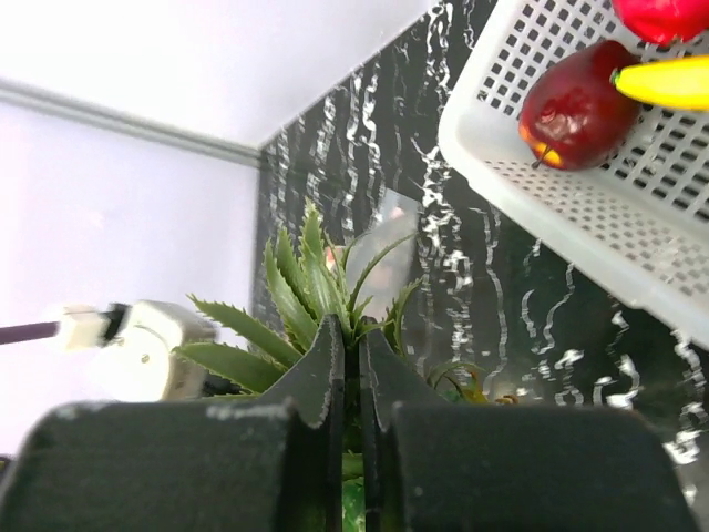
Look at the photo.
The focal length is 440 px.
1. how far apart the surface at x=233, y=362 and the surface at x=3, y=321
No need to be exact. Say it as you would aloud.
Seven hundred thirty-nine millimetres
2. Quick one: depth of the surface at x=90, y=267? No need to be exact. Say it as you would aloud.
Seven hundred fifty-one millimetres
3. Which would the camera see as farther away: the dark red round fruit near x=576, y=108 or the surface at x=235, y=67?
The surface at x=235, y=67
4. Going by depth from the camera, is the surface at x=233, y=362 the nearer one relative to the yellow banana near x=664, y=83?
Yes
